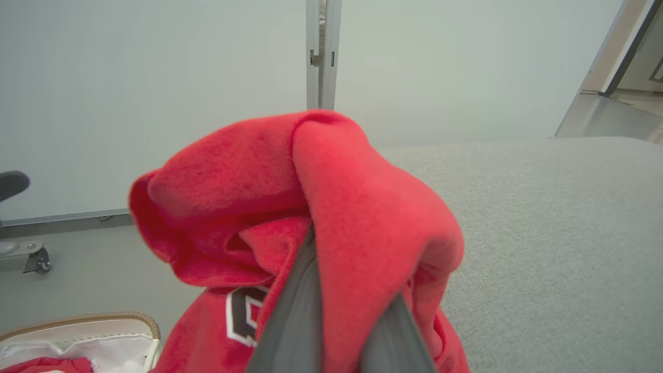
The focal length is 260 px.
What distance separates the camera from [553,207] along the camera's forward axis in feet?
1.152

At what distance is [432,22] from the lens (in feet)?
2.143

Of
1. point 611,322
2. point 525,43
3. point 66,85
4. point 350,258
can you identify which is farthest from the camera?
point 525,43

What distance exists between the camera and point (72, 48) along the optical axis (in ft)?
1.648

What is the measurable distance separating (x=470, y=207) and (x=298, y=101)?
50.9 cm

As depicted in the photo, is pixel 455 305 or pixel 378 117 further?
pixel 378 117

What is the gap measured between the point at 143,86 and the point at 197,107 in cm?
12.0

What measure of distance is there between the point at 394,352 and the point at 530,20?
1.008m

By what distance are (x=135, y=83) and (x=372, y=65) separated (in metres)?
0.578

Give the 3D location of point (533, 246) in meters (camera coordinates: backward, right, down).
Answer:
(-0.291, 0.238, 0.072)

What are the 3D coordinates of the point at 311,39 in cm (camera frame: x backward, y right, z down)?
(-61.6, -4.8, -35.6)

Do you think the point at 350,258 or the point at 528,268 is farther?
the point at 528,268

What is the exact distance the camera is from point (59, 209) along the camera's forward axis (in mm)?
674

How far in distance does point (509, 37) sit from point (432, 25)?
263mm

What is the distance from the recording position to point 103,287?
1.972 ft

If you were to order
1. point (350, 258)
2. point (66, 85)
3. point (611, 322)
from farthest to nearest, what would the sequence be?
point (66, 85) → point (611, 322) → point (350, 258)

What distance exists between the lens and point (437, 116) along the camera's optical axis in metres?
0.813

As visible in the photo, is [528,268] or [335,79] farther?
[335,79]

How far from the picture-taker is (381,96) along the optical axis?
0.732 m

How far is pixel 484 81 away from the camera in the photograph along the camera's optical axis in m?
0.782

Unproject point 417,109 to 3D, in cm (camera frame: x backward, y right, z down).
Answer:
(-78.1, 26.8, -23.3)

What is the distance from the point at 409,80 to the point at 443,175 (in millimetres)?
424

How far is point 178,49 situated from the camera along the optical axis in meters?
0.557
